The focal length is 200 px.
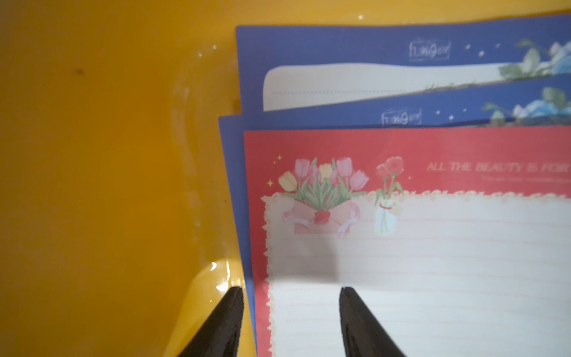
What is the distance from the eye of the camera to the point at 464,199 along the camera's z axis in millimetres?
92

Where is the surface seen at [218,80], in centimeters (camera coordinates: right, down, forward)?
(-3.2, -4.3, 9.0)

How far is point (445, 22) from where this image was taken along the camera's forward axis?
7.8 centimetres

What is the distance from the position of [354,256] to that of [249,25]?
10.9 cm

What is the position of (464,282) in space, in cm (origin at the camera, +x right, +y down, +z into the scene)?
(9.0, 4.8, 10.2)

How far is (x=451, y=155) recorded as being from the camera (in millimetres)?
87

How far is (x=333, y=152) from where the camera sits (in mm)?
91

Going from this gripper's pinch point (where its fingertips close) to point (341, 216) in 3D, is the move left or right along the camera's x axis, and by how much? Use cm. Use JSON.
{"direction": "right", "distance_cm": 2.6}

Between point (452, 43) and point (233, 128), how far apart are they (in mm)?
95

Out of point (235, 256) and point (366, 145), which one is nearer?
point (366, 145)

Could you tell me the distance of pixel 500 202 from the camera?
3.56 inches

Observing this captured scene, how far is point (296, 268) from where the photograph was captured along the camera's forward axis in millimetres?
104

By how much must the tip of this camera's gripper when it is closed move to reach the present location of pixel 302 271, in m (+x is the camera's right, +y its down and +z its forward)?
(0.007, -0.007, 0.009)

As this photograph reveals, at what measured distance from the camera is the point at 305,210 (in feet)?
0.320

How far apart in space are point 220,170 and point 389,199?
0.084 metres

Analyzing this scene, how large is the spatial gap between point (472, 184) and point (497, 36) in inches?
2.19

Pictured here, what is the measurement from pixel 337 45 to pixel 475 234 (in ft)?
0.340

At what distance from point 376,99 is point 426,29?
0.030 metres

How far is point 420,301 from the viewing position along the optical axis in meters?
0.106

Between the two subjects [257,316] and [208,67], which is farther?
[257,316]

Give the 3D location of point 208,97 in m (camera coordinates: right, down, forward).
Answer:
(-0.037, -0.037, 0.092)

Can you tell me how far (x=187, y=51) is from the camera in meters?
0.083

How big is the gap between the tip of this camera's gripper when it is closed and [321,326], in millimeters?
35

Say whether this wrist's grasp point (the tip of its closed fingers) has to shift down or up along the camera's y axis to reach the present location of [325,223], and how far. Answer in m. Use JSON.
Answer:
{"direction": "up", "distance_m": 0.031}
